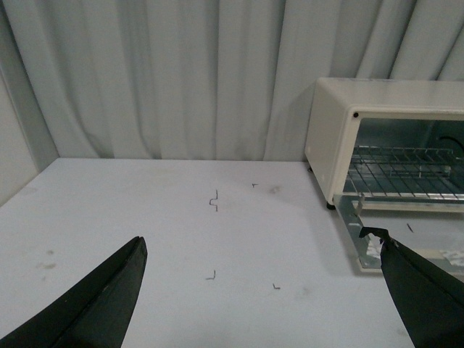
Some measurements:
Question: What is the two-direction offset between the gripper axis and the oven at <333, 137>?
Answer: 16.1cm to the right, then 11.1cm down

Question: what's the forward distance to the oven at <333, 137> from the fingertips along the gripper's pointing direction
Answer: 37.0cm

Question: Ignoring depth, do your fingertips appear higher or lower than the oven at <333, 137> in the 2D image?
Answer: lower

